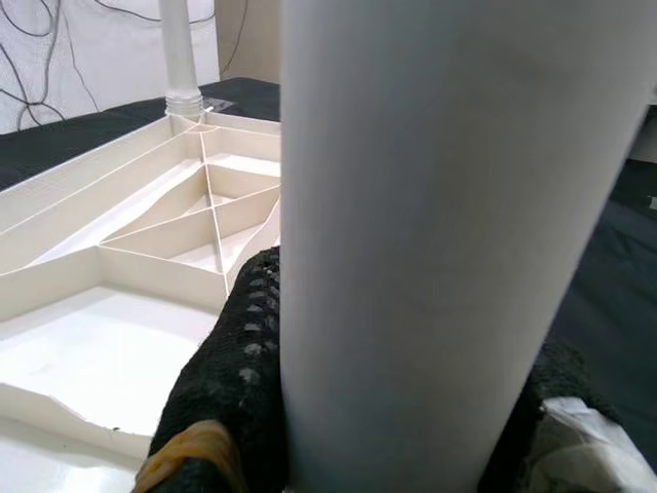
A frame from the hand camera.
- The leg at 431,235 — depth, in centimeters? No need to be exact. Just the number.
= 5
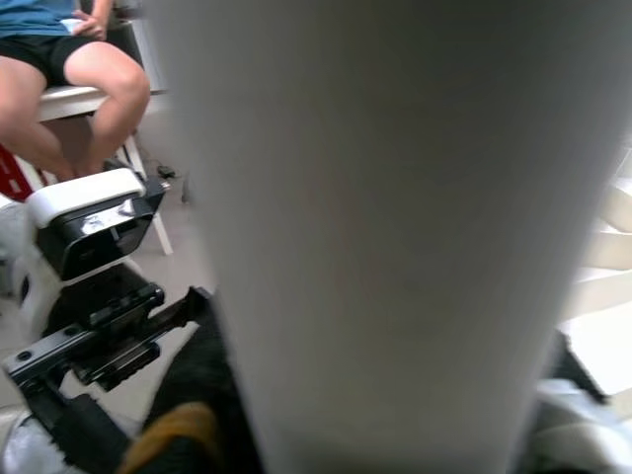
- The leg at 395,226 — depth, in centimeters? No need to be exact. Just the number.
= 5
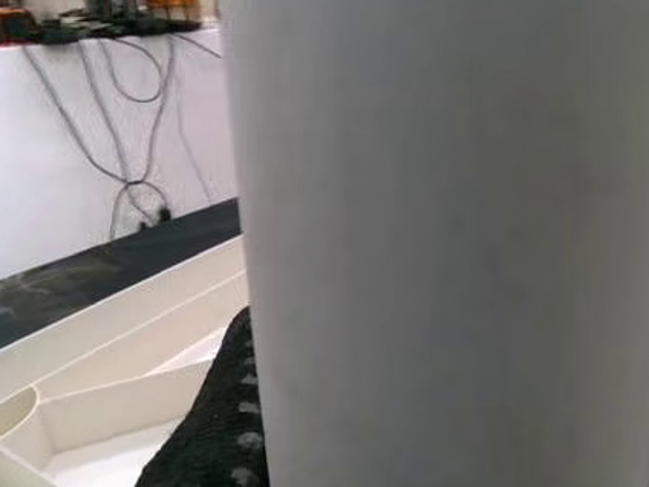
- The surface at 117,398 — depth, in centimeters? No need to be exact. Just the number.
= 28
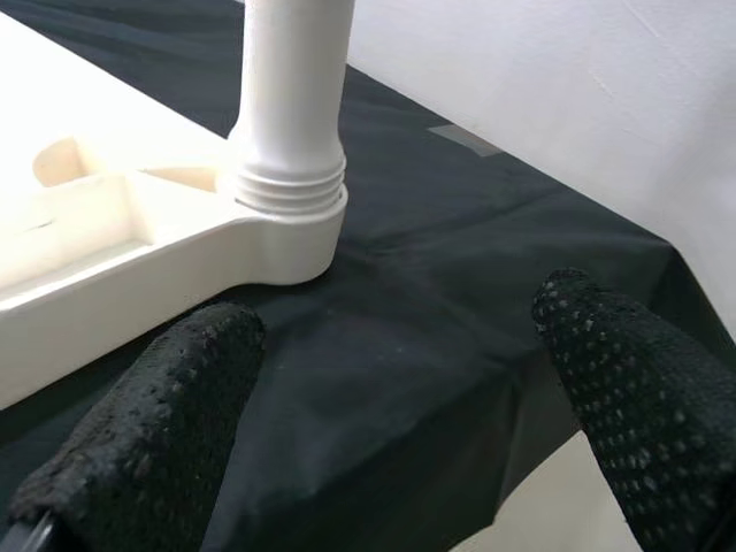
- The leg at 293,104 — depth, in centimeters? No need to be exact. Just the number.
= 18
